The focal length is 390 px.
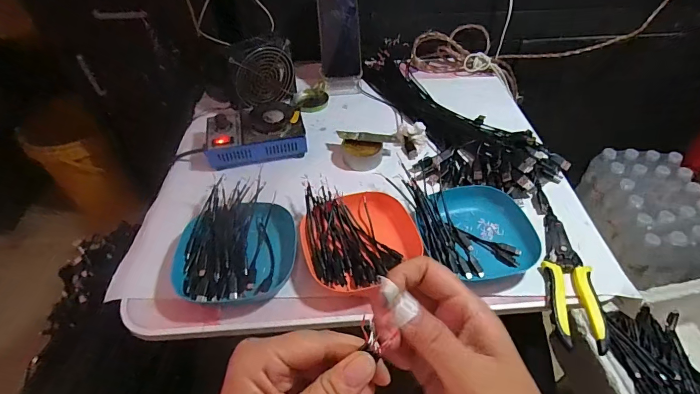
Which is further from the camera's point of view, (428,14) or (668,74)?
(668,74)

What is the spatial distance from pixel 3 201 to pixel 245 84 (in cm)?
92.4

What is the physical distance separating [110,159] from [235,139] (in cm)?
67.9

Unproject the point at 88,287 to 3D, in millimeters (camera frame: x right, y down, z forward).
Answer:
(-378, 130, 583)

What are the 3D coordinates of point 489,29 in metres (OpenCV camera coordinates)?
(0.289, -0.347, 0.785)

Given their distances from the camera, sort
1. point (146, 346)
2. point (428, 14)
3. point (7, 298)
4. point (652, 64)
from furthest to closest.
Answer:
point (7, 298), point (652, 64), point (428, 14), point (146, 346)

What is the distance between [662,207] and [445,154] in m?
0.662

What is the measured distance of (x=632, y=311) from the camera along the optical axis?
48.2 cm

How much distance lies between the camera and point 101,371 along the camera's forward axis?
510mm

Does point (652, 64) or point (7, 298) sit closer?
point (652, 64)

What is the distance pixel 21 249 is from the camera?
46.76 inches

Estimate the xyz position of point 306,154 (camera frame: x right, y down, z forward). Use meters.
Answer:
(-0.069, -0.068, 0.627)

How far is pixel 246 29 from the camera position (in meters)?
0.760

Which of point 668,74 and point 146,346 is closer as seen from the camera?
point 146,346

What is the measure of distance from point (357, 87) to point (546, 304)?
1.656 feet

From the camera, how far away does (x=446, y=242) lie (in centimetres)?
48.4

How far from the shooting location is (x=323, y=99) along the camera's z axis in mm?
735

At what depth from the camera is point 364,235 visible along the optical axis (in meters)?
0.501

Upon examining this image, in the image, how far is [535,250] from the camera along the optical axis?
1.509 feet

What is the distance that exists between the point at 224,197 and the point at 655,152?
3.603ft

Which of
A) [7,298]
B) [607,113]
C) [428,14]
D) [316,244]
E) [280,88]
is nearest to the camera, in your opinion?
[316,244]

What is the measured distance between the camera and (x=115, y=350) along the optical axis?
1.705ft

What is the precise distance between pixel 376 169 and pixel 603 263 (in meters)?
0.324
